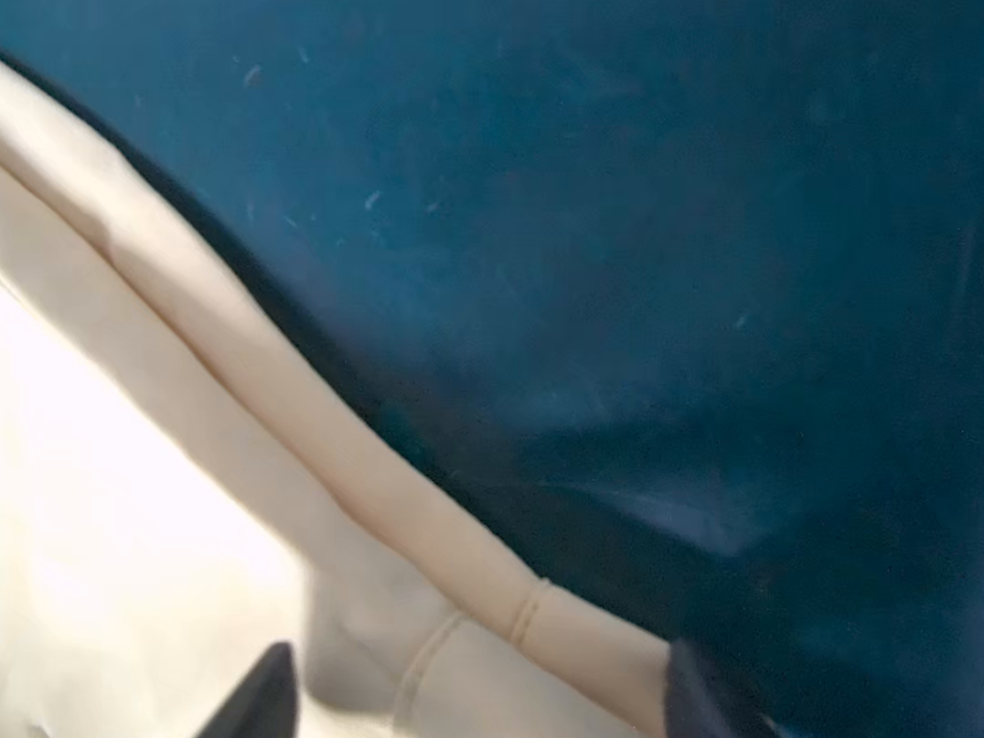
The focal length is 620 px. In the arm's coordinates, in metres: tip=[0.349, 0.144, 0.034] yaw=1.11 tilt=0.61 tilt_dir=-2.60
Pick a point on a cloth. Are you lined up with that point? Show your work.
Cloth: pixel (47, 486)
Going straight down, the gripper lands at: (478, 667)
Offset right in the picture ≈ -0.125 m
Offset up in the picture ≈ 0.003 m
Picture right, in the arm's axes = (cos(yaw), sin(yaw)) = (cos(1.11), sin(1.11)) = (0.445, 0.896)
Picture up, in the arm's axes = (-sin(yaw), cos(yaw)) = (-0.896, 0.445)
Move = offset right * picture right + offset up * picture up = -0.125 * (0.445, 0.896) + 0.003 * (-0.896, 0.445) = (-0.058, -0.111) m
New position = tip + move = (0.349, 0.144) + (-0.058, -0.111) = (0.291, 0.033) m
Length of the move = sqrt((-0.058)^2 + (-0.111)^2) = 0.125 m
Lined up (within 0.02 m)? 0.125 >= 0.02, so no
